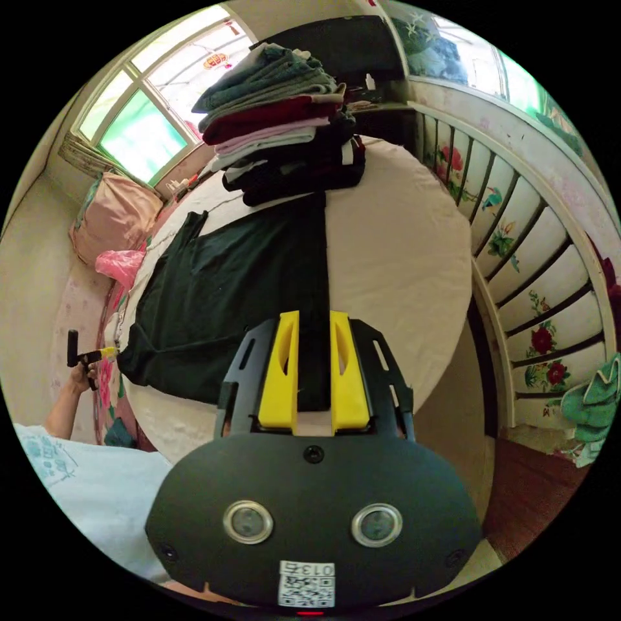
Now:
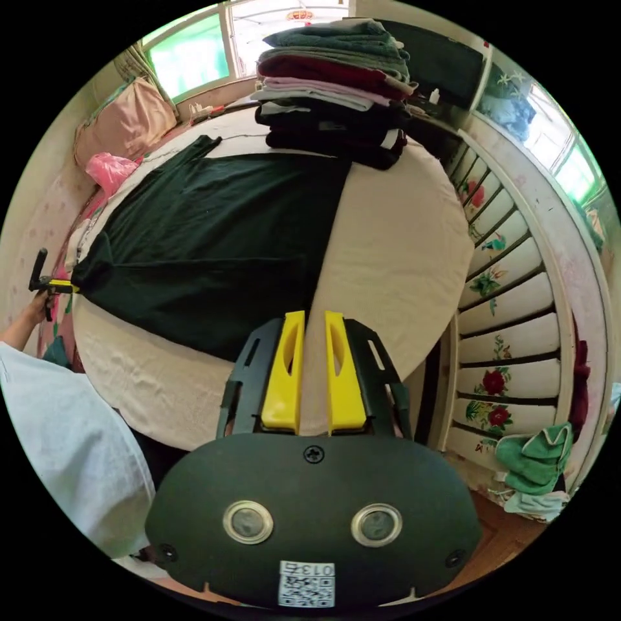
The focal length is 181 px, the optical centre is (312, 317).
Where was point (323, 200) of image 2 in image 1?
[313, 243]
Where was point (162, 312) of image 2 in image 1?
[210, 384]
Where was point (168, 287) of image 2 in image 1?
[209, 362]
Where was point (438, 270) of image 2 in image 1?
[440, 264]
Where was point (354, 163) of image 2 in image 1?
[327, 192]
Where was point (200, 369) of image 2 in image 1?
hidden
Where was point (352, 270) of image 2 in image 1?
[358, 300]
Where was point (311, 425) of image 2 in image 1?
hidden
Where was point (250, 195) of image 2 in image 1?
[249, 261]
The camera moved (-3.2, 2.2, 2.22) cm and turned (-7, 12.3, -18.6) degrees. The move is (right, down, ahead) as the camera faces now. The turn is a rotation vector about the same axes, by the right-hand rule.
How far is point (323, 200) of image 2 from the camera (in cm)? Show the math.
Same point in image 1: (313, 243)
Lens distortion: too large to triangulate
Depth by eye: about 26.0 cm
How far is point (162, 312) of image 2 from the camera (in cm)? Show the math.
Same point in image 1: (210, 384)
Lens distortion: too large to triangulate
Depth by eye: about 21.6 cm
